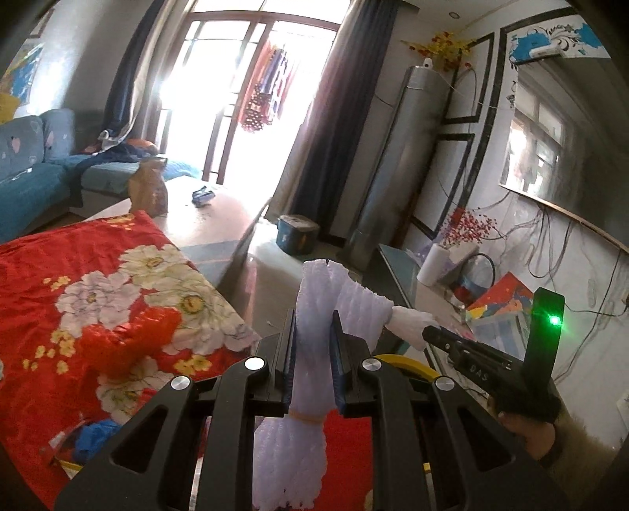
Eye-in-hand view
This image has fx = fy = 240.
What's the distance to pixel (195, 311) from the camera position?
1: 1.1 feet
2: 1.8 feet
1
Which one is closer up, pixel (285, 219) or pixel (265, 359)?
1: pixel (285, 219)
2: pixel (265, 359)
2
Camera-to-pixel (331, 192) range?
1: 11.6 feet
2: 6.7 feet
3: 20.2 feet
2
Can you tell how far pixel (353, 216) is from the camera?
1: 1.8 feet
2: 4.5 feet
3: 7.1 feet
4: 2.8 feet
3
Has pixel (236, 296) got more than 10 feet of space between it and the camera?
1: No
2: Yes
1
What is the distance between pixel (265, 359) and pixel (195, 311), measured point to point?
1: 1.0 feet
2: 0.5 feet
1
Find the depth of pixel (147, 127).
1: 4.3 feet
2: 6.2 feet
2
